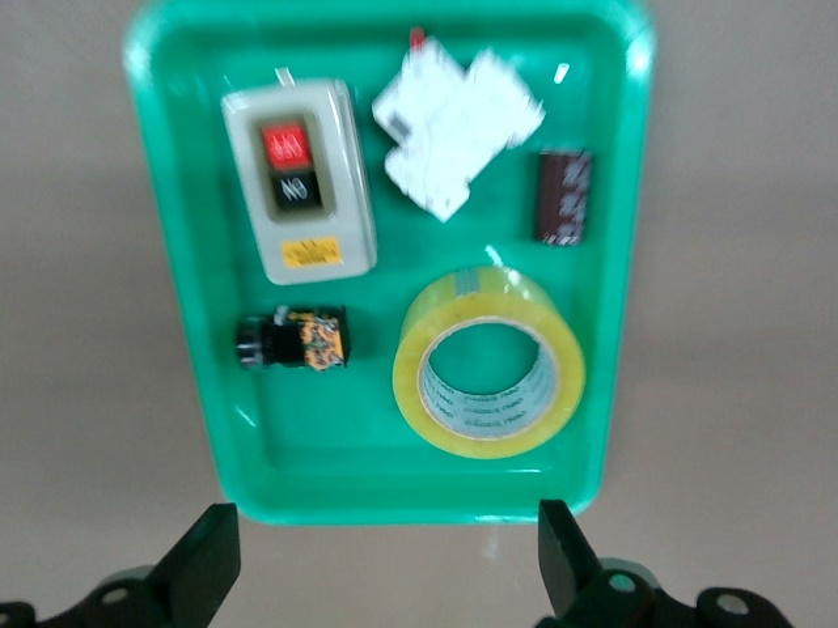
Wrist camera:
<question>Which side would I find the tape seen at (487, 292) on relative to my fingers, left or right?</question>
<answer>right</answer>
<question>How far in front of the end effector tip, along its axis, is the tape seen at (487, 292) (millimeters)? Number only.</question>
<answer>114</answer>
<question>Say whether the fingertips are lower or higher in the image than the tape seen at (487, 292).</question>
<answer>lower</answer>
